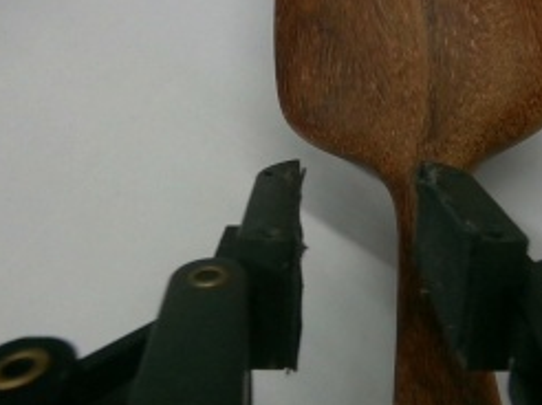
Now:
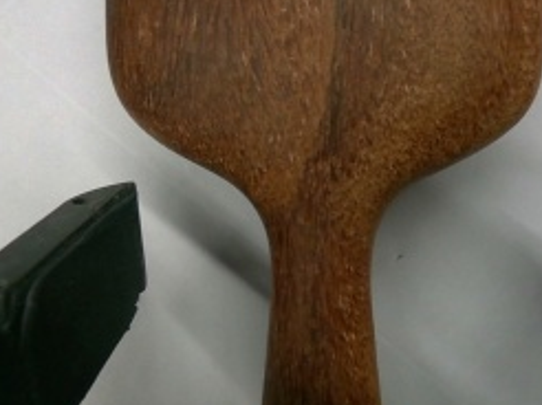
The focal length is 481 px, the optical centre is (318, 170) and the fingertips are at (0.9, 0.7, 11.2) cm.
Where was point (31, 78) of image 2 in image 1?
[205, 122]
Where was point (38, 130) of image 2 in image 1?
[212, 157]
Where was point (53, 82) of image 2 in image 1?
[220, 124]
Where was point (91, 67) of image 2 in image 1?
[244, 113]
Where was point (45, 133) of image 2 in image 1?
[217, 158]
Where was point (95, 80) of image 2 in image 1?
[248, 122]
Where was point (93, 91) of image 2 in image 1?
[247, 129]
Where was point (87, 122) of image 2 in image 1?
[245, 148]
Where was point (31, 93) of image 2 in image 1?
[206, 133]
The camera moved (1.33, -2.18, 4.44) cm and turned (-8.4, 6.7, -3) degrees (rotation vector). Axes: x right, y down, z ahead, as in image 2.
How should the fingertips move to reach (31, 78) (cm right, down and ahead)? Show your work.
Match in image 1: (205, 122)
Lens distortion: small
Corrected for the turn = (205, 122) rotated by (8.4, -6.7, 3) degrees = (144, 38)
Parallax in x = 144 − 31 = 113 px
Pixels from centre = 144 − 318 = -174 px
Depth = (focal length × move right − pixels from centre × move ahead) ÷ parallax = (481 × 1.33 − (-174) × 4.44) ÷ 113 = (639.73 − (-772.56)) ÷ 113 = 1412.29 ÷ 113 = 12.5 cm
Right of the camera = (x − centre x) × depth ÷ focal length = (31 − 318) × 12.5 ÷ 481 = -7.5 cm
Down from the camera = (y − centre y) × depth ÷ focal length = (78 − 170) × 12.5 ÷ 481 = -2.4 cm
From the fingertips = (right, down, depth) − fingertips = (-7.5, -2.4, 12.5) − (0.9, 0.7, 11.2) = (-8.4, -3.1, 1.3) cm
Between the fingers? no
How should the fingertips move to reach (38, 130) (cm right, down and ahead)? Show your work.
Match in image 1: (212, 157)
Lens distortion: small
Corrected for the turn = (212, 157) rotated by (8.4, -6.7, 3) degrees = (152, 77)
Parallax in x = 152 − 38 = 114 px
Pixels from centre = 152 − 318 = -166 px
Depth = (focal length × move right − pixels from centre × move ahead) ÷ parallax = (481 × 1.33 − (-166) × 4.44) ÷ 114 = (639.73 − (-737.04)) ÷ 114 = 1376.77 ÷ 114 = 12.1 cm
Right of the camera = (x − centre x) × depth ÷ focal length = (38 − 318) × 12.1 ÷ 481 = -7.0 cm
Down from the camera = (y − centre y) × depth ÷ focal length = (130 − 170) × 12.1 ÷ 481 = -1.0 cm
From the fingertips = (right, down, depth) − fingertips = (-7.0, -1.0, 12.1) − (0.9, 0.7, 11.2) = (-7.9, -1.7, 0.9) cm
Between the fingers? no
